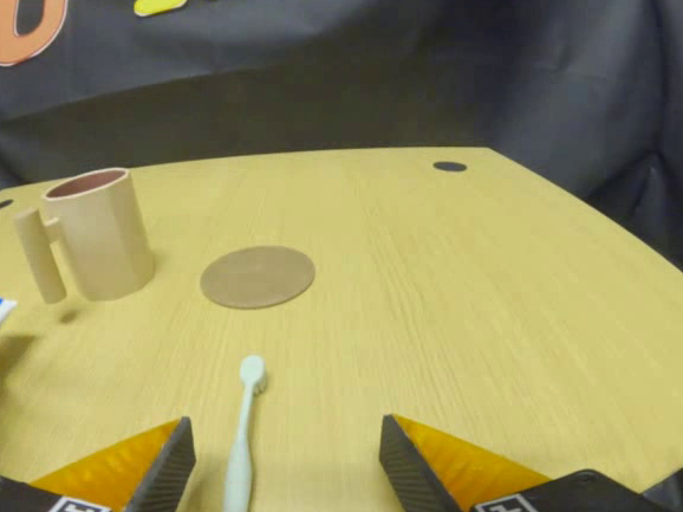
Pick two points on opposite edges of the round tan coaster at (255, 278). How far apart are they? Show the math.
Actual size ≈ 9.0 cm
Edges: (201, 277), (313, 277)
Apparent size = 313 - 201 = 112 px
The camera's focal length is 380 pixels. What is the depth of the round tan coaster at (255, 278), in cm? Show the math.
Depth = focal length * actual size / apparent size = 380 * 9.0 / 112 = 30.5 cm
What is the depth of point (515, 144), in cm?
56.6
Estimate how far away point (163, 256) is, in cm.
34.2
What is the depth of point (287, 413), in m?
0.175
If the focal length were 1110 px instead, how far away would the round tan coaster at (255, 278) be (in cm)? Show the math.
Depth = focal length * actual size / apparent size = 1110 * 9.0 / 112 = 89.2 cm
